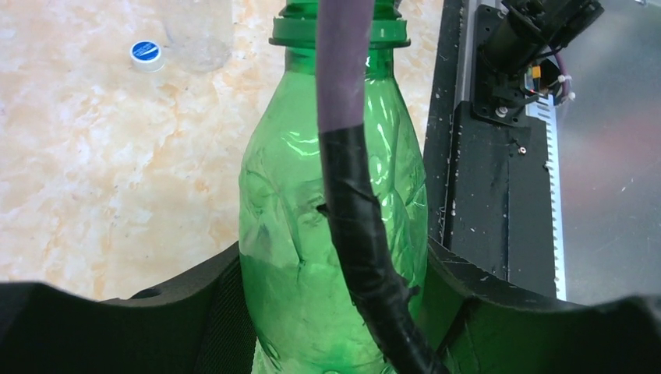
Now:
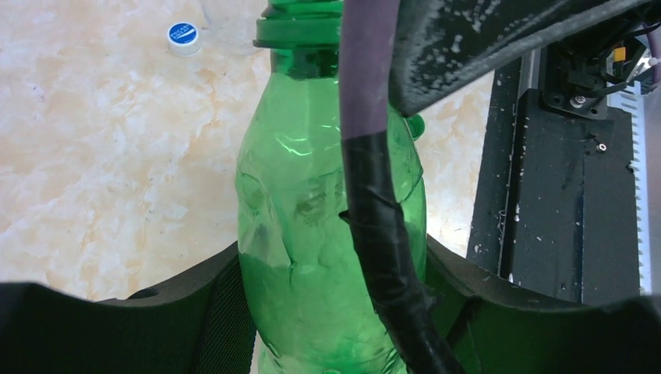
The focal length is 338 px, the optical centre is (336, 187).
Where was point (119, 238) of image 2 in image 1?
[85, 242]
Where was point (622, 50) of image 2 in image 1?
[537, 68]
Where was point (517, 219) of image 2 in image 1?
[453, 213]
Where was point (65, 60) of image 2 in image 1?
[25, 74]
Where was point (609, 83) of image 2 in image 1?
[526, 96]
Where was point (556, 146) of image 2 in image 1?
[486, 149]
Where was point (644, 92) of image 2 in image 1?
[555, 103]
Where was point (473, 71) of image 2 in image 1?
moved
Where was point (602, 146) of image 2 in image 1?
[523, 149]
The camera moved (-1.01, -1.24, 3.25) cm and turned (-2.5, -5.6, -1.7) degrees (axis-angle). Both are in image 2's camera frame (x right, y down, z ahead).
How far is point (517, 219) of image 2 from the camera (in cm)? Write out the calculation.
Match in image 1: (453, 213)
Lens distortion: small
Corrected for the turn = (453, 213) rotated by (2.5, 5.6, 1.7) degrees = (490, 203)
Parallax in x = 490 - 517 = -27 px
Pixels from centre = 490 - 336 = 154 px
Depth = (focal length × move right - pixels from centre × move ahead) / parallax = (338 × (-1.01) - 154 × 3.25) / (-27) = (-341.38 - 500.5) / (-27) = -841.88 / (-27) = 31.2 cm
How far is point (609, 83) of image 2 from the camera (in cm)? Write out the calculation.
Match in image 1: (526, 96)
Lens distortion: small
Corrected for the turn = (526, 96) rotated by (2.5, 5.6, 1.7) degrees = (578, 80)
Parallax in x = 578 - 609 = -31 px
Pixels from centre = 578 - 336 = 242 px
Depth = (focal length × move right - pixels from centre × move ahead) / parallax = (338 × (-1.01) - 242 × 3.25) / (-31) = (-341.38 - 786.5) / (-31) = -1127.88 / (-31) = 36.4 cm
